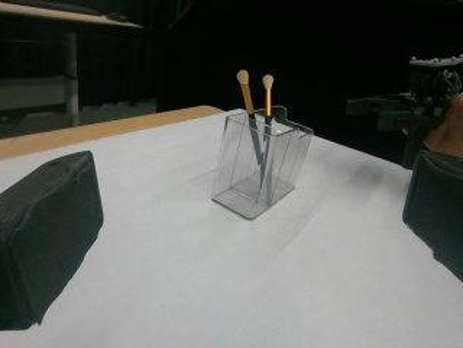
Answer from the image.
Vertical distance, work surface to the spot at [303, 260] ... 0 centimetres
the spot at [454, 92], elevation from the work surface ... 17 centimetres
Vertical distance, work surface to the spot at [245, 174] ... 5 centimetres
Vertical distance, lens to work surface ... 19 centimetres
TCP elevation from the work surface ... 15 centimetres
